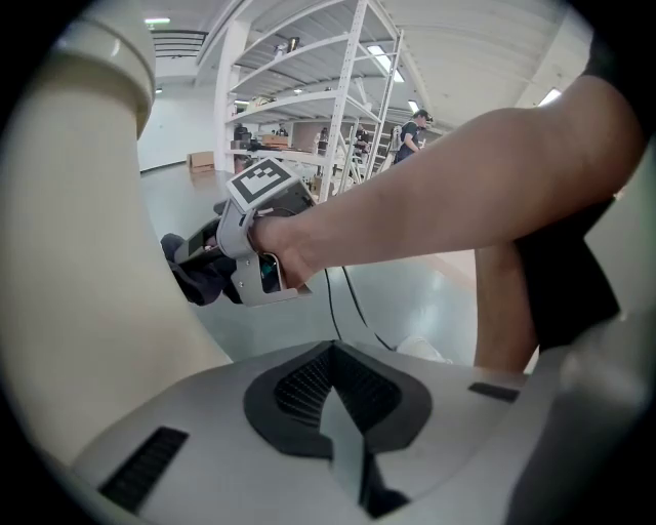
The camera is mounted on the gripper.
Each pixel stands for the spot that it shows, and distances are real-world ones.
How far is pixel (370, 282) located from pixel (326, 194)?
29.2in
In the actual world, pixel (248, 353) is how far from pixel (373, 321)?
11.6in
What's the distance to pixel (218, 185) from the camera position?
46.7in
Tell me how far into the scene pixel (370, 282) sits, measured from the camera.
18.6in
Has pixel (248, 353) got more than 5in of space between it and the camera?
Yes
i need the depth for pixel (377, 335)
13.2in
Depth of pixel (373, 321) from the viewer?
14.4in
Tell me how far into the scene pixel (250, 152) sits, measured from the camera.
48.0in
